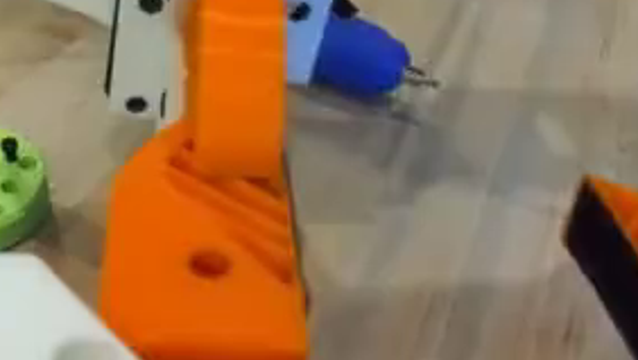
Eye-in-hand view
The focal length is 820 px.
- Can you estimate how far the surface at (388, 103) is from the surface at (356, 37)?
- 5.1 centimetres or so.
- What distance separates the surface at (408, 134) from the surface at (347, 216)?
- Somewhere around 9.5 centimetres.
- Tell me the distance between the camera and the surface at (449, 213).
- 46.5 centimetres from the camera.
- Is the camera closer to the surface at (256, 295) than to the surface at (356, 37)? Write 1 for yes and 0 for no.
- 1
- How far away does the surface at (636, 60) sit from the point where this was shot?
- 65.3 centimetres from the camera.
